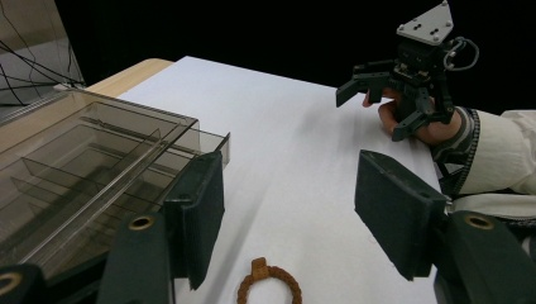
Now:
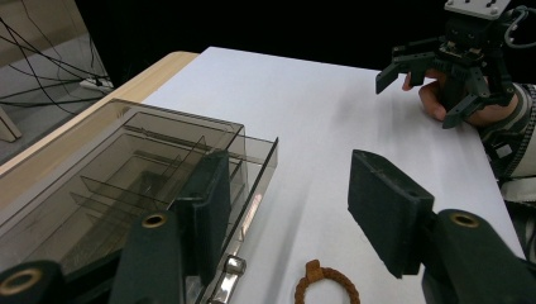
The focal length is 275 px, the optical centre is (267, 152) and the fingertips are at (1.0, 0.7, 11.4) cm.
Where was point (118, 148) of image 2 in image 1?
[72, 139]
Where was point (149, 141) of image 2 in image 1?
[103, 132]
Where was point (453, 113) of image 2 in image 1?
[400, 126]
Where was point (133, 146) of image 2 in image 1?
[88, 137]
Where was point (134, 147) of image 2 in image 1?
[90, 139]
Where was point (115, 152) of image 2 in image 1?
[68, 143]
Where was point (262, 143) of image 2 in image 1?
[214, 138]
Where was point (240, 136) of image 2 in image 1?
[193, 129]
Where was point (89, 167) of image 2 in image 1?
[36, 154]
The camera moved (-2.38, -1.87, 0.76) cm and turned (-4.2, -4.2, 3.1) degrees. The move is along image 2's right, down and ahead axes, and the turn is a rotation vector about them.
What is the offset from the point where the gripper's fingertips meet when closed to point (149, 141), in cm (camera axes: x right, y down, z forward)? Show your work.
In image 1: (103, 132)
Lens distortion: small
Without the rotation = (103, 132) rotated by (4.2, 4.2, -3.1) degrees = (127, 121)
Parallax in x = 127 - 149 = -22 px
Pixels from centre = 127 - 267 = -140 px
Depth = (focal length * move right - pixels from centre * move ahead) / parallax = (275 * (-2.38) - (-140) * 0.76) / (-22) = (-654.5 - (-106.4)) / (-22) = -548.1 / (-22) = 24.9 cm
Right of the camera = (x - centre x) * depth / focal length = (149 - 267) * 24.9 / 275 = -10.7 cm
Down from the camera = (y - centre y) * depth / focal length = (141 - 152) * 24.9 / 275 = -1.0 cm
Offset = (right, down, depth) - fingertips = (-10.7, -1.0, 24.9) - (1.0, 0.7, 11.4) = (-11.7, -1.7, 13.5) cm
Between the fingers? no
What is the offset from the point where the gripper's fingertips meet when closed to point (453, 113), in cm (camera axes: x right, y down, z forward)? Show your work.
In image 1: (400, 126)
Lens distortion: small
Without the rotation = (400, 126) rotated by (4.2, 4.2, -3.1) degrees = (425, 96)
Parallax in x = 425 - 453 = -28 px
Pixels from centre = 425 - 267 = 158 px
Depth = (focal length * move right - pixels from centre * move ahead) / parallax = (275 * (-2.38) - 158 * 0.76) / (-28) = (-654.5 - 120.08) / (-28) = -774.58 / (-28) = 27.7 cm
Right of the camera = (x - centre x) * depth / focal length = (453 - 267) * 27.7 / 275 = 18.7 cm
Down from the camera = (y - centre y) * depth / focal length = (113 - 152) * 27.7 / 275 = -3.9 cm
Offset = (right, down, depth) - fingertips = (18.7, -3.9, 27.7) - (1.0, 0.7, 11.4) = (17.7, -4.6, 16.3) cm
Between the fingers? no
